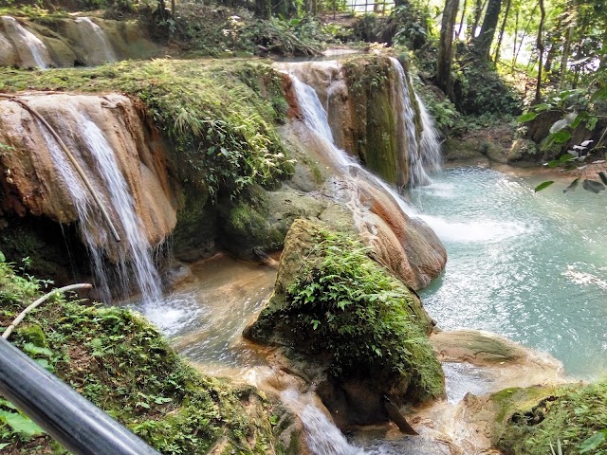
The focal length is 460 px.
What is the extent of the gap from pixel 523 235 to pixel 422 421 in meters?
7.09

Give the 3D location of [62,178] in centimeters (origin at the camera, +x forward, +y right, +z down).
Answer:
(534, -283, -57)

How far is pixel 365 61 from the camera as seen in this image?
11688 millimetres

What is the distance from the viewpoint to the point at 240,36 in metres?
15.2

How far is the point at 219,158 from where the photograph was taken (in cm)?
716

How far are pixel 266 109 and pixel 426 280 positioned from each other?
455cm

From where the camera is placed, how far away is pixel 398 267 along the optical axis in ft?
25.1

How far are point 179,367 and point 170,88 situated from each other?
16.1ft

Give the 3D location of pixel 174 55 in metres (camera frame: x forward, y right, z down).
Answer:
(13.81, -3.90, -5.22)

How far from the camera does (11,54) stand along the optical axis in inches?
379

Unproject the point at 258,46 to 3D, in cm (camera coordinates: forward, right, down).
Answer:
(1518, -150, -602)

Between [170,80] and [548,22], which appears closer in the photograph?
[170,80]

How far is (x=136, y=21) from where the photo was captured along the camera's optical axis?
13711 millimetres

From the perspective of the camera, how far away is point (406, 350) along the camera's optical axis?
4.78 metres

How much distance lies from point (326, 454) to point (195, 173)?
14.6 ft

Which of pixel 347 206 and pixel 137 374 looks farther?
pixel 347 206

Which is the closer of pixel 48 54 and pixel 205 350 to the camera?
pixel 205 350

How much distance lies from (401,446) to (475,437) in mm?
794

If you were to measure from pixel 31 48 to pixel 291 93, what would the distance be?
5923 millimetres

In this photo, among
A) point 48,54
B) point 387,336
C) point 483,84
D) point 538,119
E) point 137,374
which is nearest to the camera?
point 137,374

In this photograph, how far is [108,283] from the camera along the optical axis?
19.2 feet

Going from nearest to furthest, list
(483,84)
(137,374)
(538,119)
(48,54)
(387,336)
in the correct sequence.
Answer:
1. (137,374)
2. (387,336)
3. (48,54)
4. (538,119)
5. (483,84)

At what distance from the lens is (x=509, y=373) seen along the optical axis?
18.9ft
